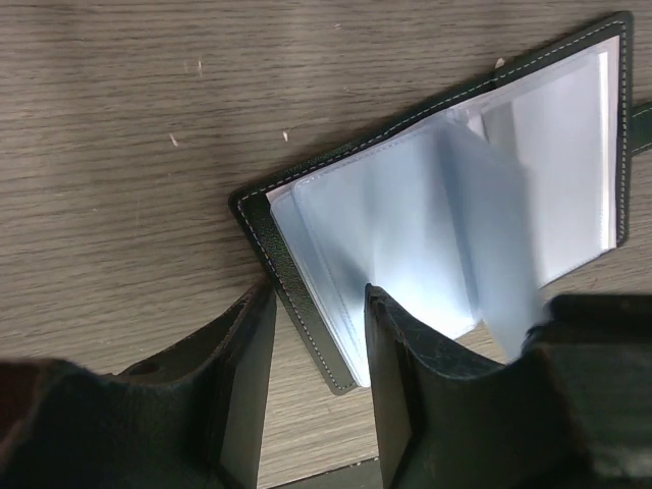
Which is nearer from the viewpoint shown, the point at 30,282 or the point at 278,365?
the point at 30,282

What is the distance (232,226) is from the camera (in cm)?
13.8

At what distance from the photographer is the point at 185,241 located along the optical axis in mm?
135

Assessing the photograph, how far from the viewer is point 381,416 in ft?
0.346

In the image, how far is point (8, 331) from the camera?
0.131 metres

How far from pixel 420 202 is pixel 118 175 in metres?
0.102

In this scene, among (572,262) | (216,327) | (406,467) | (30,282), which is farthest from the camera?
(572,262)

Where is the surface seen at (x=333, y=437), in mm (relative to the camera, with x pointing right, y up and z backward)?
(3, -94, -196)

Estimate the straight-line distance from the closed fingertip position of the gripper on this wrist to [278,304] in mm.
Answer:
17

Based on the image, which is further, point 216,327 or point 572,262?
point 572,262

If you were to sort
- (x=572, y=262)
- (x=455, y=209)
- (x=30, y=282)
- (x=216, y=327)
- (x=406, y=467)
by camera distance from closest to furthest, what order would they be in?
(x=406, y=467) → (x=216, y=327) → (x=30, y=282) → (x=455, y=209) → (x=572, y=262)

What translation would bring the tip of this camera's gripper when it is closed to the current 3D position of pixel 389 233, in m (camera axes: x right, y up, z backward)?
(0.027, 0.023, -0.001)

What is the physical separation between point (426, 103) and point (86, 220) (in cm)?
11.8

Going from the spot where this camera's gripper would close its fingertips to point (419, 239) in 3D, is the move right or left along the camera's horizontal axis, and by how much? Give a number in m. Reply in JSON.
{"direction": "right", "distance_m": 0.039}

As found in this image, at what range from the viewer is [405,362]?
7.8 centimetres

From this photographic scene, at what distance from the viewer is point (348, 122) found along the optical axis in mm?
134

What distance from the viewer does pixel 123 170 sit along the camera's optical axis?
12.1 cm

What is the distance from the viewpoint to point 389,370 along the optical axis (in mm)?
91

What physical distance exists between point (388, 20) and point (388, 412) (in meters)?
0.114

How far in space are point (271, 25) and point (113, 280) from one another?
96mm

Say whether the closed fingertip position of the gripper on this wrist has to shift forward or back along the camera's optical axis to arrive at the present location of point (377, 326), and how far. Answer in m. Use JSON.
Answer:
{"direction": "back", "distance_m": 0.039}

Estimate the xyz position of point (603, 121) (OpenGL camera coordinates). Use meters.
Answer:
(0.111, 0.050, -0.158)

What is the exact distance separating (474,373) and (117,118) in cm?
11.4

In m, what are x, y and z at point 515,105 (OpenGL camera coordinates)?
(0.069, 0.051, -0.144)

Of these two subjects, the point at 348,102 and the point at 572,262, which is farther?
the point at 572,262

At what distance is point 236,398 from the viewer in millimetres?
84

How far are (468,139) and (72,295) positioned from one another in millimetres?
145
